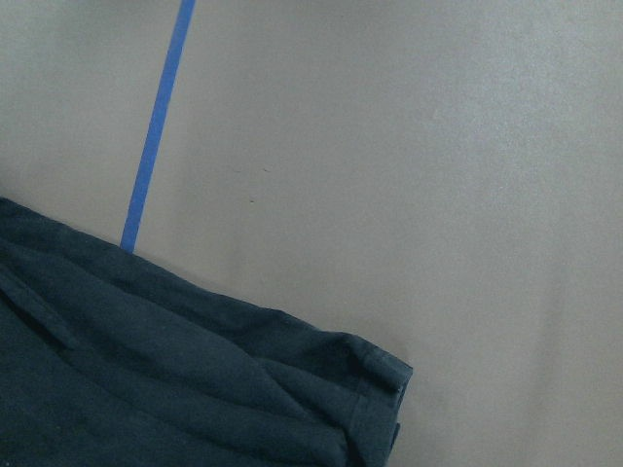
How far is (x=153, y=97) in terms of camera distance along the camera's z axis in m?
0.298

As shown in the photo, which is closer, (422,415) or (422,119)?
(422,415)

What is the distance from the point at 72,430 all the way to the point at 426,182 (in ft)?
0.825

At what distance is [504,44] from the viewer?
0.911ft

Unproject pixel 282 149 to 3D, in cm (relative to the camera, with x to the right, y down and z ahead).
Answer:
(-1.9, -5.2, 28.3)

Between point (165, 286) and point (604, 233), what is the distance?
25.6 cm

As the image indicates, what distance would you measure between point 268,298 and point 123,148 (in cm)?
13.8

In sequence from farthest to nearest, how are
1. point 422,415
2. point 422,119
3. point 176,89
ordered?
point 176,89 > point 422,119 > point 422,415

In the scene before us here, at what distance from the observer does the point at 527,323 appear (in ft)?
0.827

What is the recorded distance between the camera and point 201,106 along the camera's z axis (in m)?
0.293

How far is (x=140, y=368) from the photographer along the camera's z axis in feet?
0.856

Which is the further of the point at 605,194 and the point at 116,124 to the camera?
the point at 116,124

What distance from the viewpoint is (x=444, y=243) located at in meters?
0.263

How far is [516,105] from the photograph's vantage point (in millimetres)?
271

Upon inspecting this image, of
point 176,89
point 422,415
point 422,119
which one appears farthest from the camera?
point 176,89

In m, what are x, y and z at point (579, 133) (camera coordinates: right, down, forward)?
(0.157, -0.058, 0.265)

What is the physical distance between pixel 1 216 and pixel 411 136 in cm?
26.5

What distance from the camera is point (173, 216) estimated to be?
28.4 centimetres

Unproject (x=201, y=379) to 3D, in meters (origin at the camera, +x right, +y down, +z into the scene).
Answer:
(-0.063, 0.084, 0.256)

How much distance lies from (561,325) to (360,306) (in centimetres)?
11.1

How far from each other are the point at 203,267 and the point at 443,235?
0.477 ft

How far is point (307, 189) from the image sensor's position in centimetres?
27.7

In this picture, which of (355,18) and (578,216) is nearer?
(578,216)
